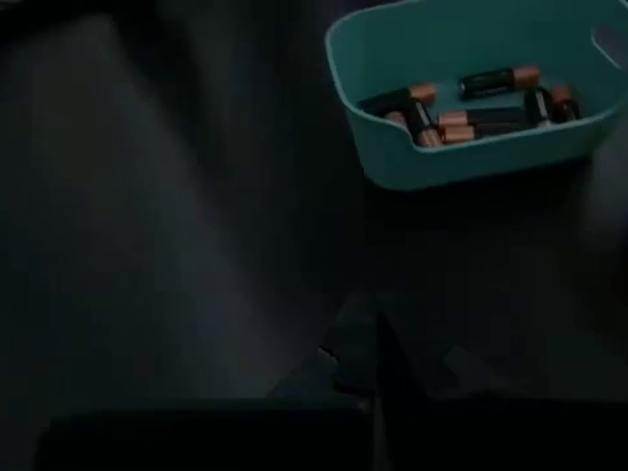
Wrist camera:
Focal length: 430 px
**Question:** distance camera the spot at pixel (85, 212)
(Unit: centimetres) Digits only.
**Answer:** 26.7

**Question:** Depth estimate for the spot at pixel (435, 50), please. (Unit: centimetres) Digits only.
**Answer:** 26.6

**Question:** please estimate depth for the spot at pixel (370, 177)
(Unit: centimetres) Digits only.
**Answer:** 23.7

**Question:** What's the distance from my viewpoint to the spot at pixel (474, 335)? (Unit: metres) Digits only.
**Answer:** 0.185

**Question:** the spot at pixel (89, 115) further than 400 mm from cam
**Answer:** no

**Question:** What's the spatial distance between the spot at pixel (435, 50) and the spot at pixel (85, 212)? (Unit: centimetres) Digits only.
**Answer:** 24.1

